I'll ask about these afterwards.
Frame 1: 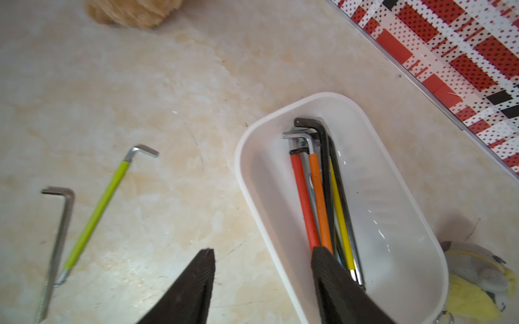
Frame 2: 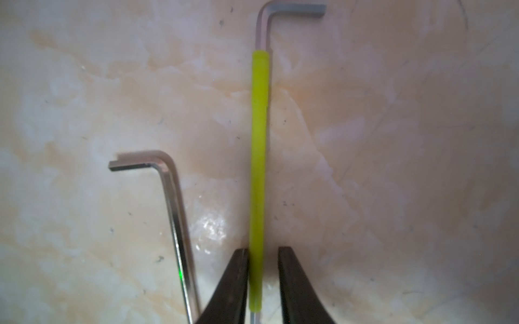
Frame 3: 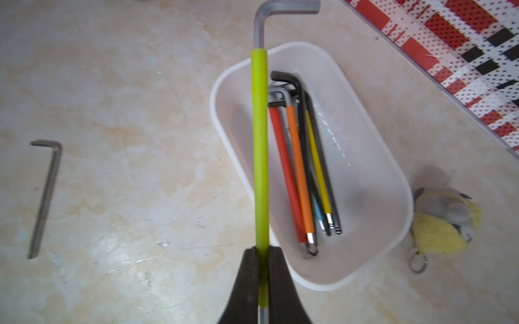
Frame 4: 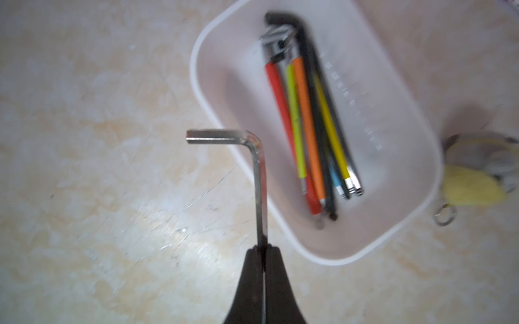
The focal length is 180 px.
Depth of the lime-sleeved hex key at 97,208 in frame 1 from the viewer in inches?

The distance from the camera to the lime-sleeved hex key at 97,208 in frame 1 is 8.4 inches.

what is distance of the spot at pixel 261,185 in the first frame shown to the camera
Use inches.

From where the picture was taken, the spot at pixel 261,185 in the first frame shown is about 9.7 inches away.

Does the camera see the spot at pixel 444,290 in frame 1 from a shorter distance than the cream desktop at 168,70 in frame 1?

Yep.

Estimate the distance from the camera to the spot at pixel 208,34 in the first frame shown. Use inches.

From where the picture was taken, the spot at pixel 208,34 in the first frame shown is about 11.0 inches away.

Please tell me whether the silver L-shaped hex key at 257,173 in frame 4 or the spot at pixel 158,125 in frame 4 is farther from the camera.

Out of the silver L-shaped hex key at 257,173 in frame 4 and the spot at pixel 158,125 in frame 4, the one further from the camera is the spot at pixel 158,125 in frame 4.

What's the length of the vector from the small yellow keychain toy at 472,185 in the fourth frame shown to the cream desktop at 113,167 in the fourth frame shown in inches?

The estimated distance from the cream desktop at 113,167 in the fourth frame shown to the small yellow keychain toy at 472,185 in the fourth frame shown is 16.6 inches.

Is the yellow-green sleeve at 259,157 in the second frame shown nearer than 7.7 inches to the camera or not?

Yep.

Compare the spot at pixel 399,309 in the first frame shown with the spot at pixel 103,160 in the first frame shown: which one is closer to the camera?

From the camera's viewpoint, the closer of the spot at pixel 399,309 in the first frame shown and the spot at pixel 103,160 in the first frame shown is the spot at pixel 399,309 in the first frame shown.

